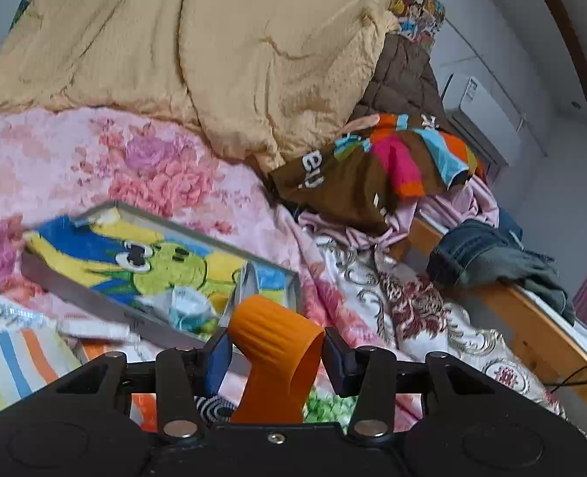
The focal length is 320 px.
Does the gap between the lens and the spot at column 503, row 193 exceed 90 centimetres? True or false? true
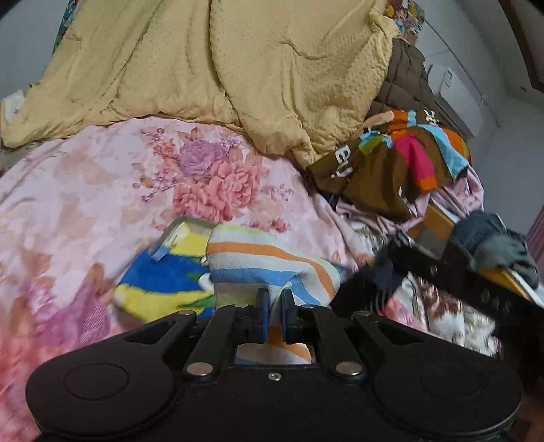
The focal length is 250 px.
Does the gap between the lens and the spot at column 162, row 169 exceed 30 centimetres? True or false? true
